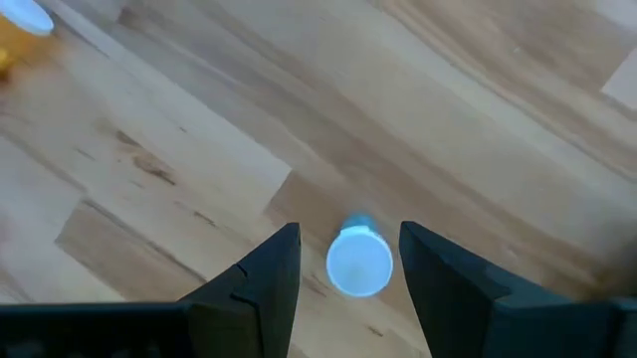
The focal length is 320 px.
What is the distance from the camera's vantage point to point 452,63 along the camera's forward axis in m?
0.182

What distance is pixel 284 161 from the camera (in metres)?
0.194

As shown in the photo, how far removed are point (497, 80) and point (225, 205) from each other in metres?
0.174

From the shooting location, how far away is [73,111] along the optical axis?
205 millimetres

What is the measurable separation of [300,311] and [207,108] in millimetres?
136

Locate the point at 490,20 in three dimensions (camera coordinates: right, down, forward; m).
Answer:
(0.092, -0.089, 0.179)

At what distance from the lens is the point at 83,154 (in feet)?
0.675

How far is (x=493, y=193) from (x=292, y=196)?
0.381 ft

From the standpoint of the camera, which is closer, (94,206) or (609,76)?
(609,76)

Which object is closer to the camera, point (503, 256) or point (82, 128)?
point (503, 256)

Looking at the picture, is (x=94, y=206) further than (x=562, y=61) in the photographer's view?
Yes

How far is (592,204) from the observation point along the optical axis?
0.178 m

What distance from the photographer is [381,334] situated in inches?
7.62

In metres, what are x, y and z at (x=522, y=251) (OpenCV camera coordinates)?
(0.112, 0.041, 0.183)

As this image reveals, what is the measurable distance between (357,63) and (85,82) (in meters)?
0.172

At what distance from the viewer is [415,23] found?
18.3 cm

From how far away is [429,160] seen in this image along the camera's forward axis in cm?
18.6

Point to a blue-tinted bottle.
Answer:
(358, 261)
